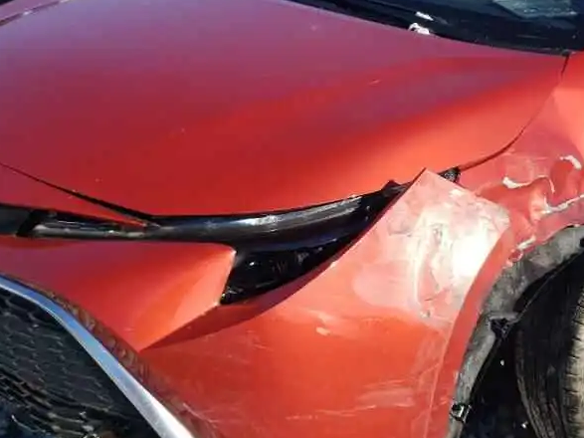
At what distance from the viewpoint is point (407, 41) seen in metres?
2.53

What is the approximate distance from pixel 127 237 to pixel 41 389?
1.24ft

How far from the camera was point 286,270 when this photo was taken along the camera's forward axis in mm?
1993

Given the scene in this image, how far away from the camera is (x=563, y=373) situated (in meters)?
2.25

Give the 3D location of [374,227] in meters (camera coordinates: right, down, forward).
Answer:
(0.16, 0.02, 1.96)

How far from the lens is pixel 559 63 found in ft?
7.86

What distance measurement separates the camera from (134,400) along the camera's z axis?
201cm

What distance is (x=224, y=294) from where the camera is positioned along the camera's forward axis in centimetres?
198

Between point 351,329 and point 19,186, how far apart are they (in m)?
0.74

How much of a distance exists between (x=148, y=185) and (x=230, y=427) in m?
0.49

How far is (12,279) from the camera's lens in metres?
2.07

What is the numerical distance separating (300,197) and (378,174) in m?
0.16

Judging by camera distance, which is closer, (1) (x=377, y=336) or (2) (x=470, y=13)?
(1) (x=377, y=336)

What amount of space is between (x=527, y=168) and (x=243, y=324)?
0.72 meters

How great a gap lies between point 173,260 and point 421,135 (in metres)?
0.56

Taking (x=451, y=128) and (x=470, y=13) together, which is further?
(x=470, y=13)

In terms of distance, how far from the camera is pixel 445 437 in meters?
2.16

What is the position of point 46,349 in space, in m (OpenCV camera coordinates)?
(-0.47, 0.25, 2.10)

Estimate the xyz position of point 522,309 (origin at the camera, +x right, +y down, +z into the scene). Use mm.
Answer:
(498, 195, 2236)

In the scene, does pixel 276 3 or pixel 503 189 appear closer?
pixel 503 189

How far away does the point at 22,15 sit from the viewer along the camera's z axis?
2.93m
